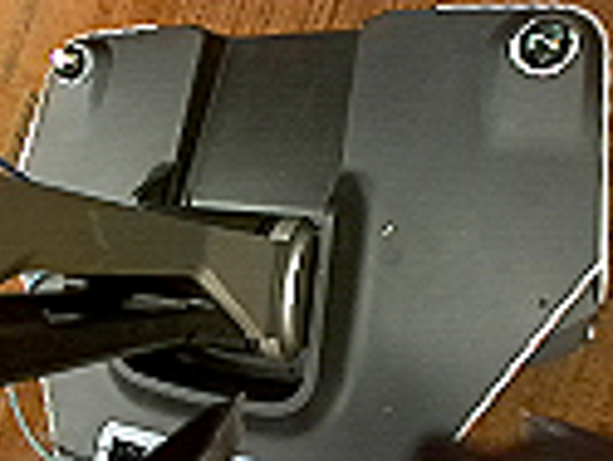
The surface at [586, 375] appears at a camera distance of 58.9 centimeters.
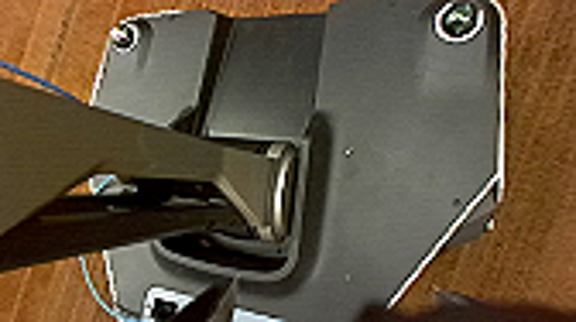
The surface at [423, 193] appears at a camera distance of 36.6 centimeters.
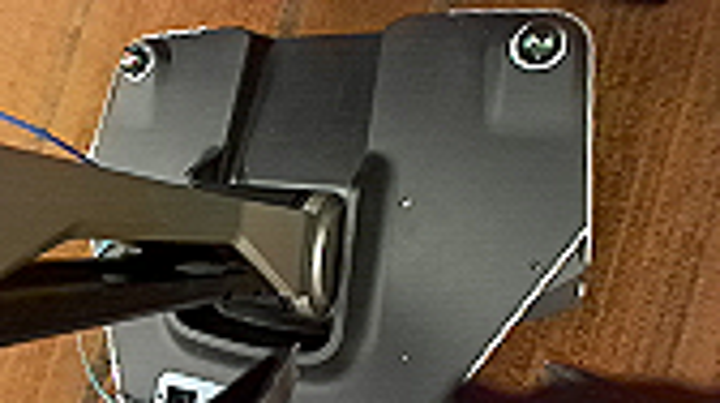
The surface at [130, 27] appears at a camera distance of 97.2 centimeters.
